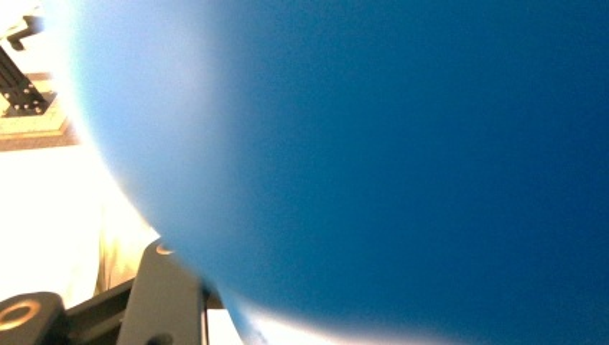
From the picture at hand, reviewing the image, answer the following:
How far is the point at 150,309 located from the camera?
0.207 ft

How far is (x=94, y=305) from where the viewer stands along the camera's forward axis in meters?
0.069

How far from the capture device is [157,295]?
0.217 feet

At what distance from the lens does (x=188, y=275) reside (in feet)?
0.234

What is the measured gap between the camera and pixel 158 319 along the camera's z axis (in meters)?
0.061

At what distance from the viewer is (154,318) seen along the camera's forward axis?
0.201ft

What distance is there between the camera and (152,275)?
71 millimetres

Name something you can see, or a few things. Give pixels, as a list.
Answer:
- bottle (374, 157)
